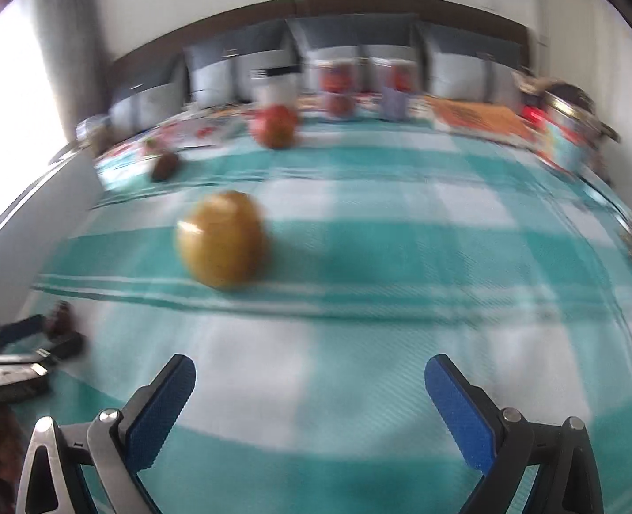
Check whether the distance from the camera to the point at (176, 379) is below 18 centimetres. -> Yes.
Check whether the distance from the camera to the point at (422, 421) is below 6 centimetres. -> No.
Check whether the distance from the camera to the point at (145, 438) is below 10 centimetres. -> Yes.
